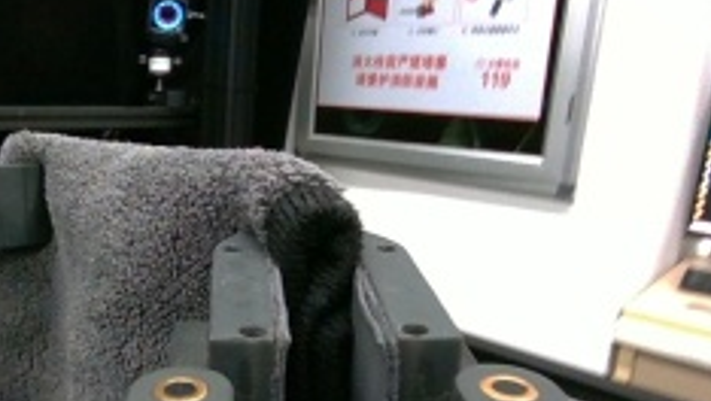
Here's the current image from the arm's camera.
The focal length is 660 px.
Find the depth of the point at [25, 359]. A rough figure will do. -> 0.19 metres
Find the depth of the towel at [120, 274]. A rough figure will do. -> 0.14 metres
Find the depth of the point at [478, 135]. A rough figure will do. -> 1.33 metres
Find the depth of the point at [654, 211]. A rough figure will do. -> 1.40 metres
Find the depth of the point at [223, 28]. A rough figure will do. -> 1.25 metres
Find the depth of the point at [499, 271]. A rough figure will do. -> 1.33 metres
